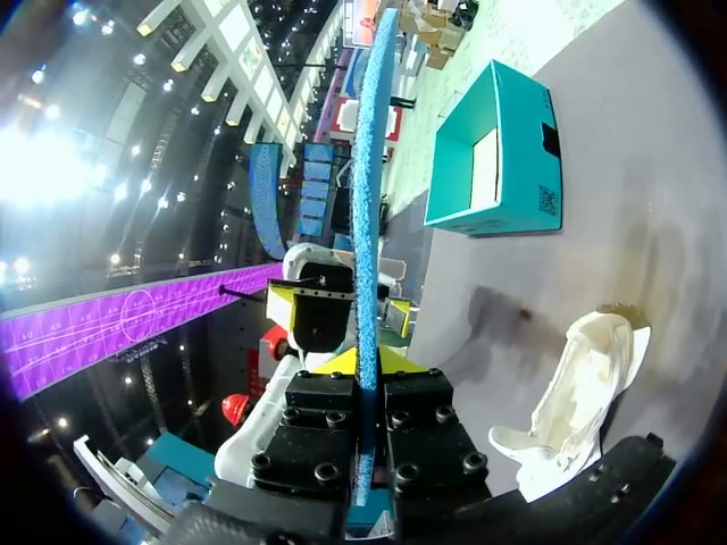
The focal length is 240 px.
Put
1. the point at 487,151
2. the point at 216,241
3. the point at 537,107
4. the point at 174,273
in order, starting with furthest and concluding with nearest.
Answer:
the point at 216,241 > the point at 174,273 > the point at 487,151 > the point at 537,107

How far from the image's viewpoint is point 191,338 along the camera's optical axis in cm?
568.6

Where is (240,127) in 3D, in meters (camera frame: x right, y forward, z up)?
(-4.016, 5.914, 4.184)

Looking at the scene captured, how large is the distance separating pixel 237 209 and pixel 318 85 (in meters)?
5.50

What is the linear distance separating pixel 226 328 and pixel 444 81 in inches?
360.58

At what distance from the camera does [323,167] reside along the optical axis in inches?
299.18

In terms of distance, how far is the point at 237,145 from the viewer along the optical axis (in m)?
6.15

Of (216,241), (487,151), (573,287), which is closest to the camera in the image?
(573,287)

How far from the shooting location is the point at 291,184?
7.67 m

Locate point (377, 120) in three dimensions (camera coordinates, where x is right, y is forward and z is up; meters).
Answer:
(0.003, 0.064, 0.043)

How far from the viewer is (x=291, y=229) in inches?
310.68

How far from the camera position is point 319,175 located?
7619 millimetres

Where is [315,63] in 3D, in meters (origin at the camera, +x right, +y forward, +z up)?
(-1.963, 6.459, 7.284)

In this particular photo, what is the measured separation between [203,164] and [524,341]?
736.9 centimetres

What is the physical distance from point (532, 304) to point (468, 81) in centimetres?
338.0

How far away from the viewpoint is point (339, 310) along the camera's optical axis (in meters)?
0.28

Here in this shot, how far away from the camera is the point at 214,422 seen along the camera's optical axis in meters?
5.77

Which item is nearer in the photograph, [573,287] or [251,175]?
[573,287]

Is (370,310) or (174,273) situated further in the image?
(174,273)

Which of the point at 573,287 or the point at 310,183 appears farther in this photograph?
the point at 310,183

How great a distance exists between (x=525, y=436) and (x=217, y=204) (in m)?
7.93

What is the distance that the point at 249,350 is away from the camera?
6603mm
